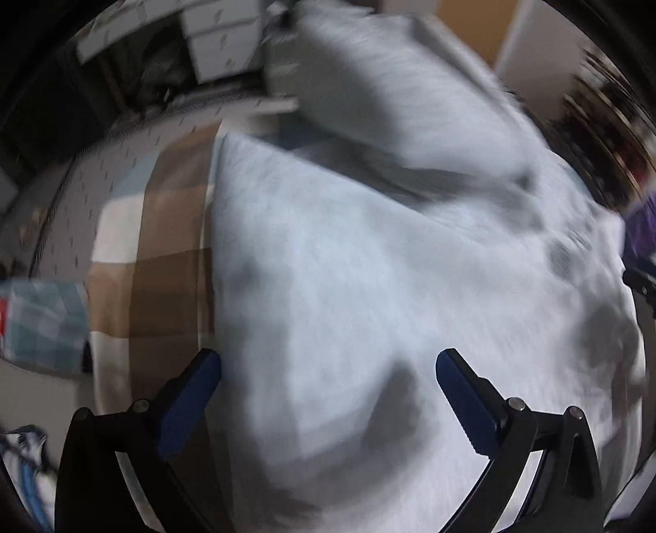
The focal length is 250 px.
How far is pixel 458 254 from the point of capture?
0.155m

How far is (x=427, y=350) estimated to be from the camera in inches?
5.41

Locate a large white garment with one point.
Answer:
(349, 267)

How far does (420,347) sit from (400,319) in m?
0.021

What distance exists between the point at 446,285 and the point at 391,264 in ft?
0.134

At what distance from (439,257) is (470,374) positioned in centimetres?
8.8

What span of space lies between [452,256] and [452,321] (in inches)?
1.72

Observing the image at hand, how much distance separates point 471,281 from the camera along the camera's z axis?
15.2 centimetres

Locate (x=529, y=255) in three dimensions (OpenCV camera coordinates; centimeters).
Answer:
(16.8, -2.0, 16.0)

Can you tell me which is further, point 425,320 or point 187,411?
point 425,320

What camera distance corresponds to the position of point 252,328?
12.1 cm

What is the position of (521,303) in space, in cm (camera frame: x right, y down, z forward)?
(14.8, 1.8, 14.9)

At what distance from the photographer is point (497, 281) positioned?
0.152m

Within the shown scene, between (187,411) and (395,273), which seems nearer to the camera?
(187,411)

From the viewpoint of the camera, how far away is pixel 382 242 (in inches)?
6.05

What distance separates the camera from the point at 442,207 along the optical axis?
16.4cm

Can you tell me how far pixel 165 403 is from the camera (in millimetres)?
65

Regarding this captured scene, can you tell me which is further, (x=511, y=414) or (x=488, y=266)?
(x=488, y=266)
